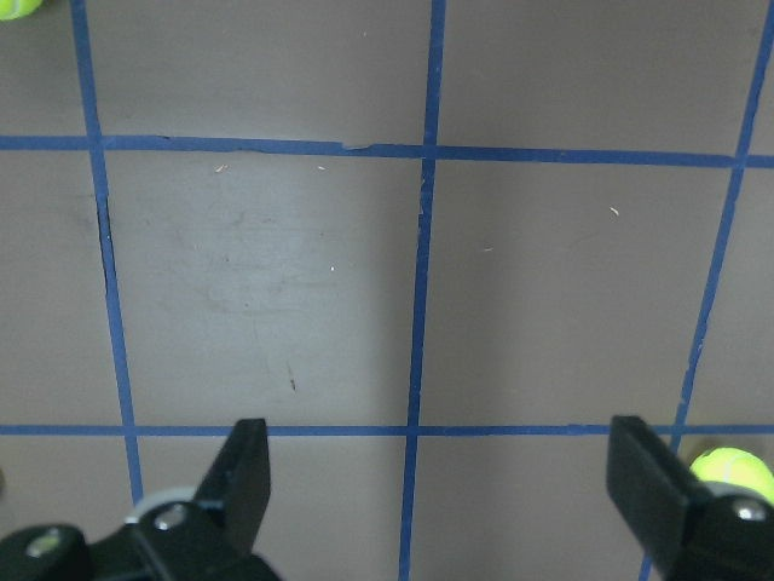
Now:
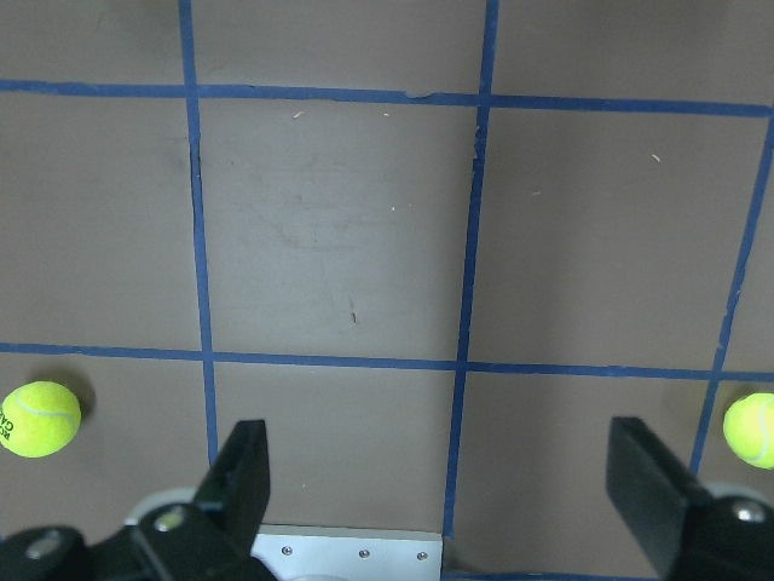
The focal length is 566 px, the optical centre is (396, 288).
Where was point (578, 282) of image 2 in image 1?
[535, 341]
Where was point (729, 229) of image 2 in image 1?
[691, 282]
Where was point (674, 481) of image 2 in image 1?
on the gripper
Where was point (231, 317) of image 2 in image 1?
[155, 389]
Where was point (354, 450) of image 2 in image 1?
[299, 522]
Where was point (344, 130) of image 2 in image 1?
[274, 184]
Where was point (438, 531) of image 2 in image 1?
out of view
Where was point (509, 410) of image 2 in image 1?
[465, 474]
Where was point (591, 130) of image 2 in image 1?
[546, 182]
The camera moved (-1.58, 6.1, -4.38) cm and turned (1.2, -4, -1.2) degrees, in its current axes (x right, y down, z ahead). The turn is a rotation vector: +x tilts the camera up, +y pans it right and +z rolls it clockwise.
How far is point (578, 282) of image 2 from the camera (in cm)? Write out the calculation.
In image 1: (535, 341)
Lens distortion: small
Without the rotation = (535, 341) rotated by (-1.2, 4, 1.2) degrees = (577, 358)
Parallax in y = 358 - 282 = 76 px
Pixels from centre = 358 - 288 = 70 px
Depth = (focal length * move down - pixels from centre * move ahead) / parallax = (566 * 6.1 - 70 * (-4.38)) / 76 = (3452.6 - (-306.6)) / 76 = 3759.2 / 76 = 49.5 cm
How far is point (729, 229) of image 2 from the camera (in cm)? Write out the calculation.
In image 1: (691, 282)
Lens distortion: small
Without the rotation = (691, 282) rotated by (-1.2, 4, 1.2) degrees = (743, 301)
Parallax in y = 301 - 229 = 72 px
Pixels from centre = 301 - 288 = 13 px
Depth = (focal length * move down - pixels from centre * move ahead) / parallax = (566 * 6.1 - 13 * (-4.38)) / 72 = (3452.6 - (-56.94)) / 72 = 3509.54 / 72 = 48.7 cm
